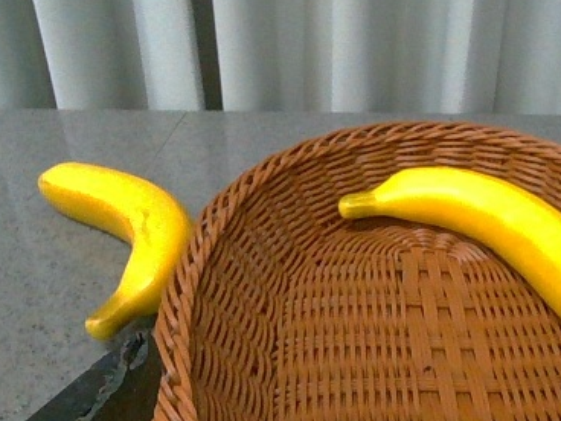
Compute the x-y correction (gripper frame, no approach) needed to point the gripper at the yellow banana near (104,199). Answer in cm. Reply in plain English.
Shift 16.0 cm to the left and 12.2 cm down.
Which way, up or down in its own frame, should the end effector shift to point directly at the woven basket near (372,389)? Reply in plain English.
To aim directly at the woven basket near (372,389), the end effector must shift, in its own frame, down.
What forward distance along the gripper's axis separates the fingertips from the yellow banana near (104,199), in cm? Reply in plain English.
Approx. 26.5 cm.
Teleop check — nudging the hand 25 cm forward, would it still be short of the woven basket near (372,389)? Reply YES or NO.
NO
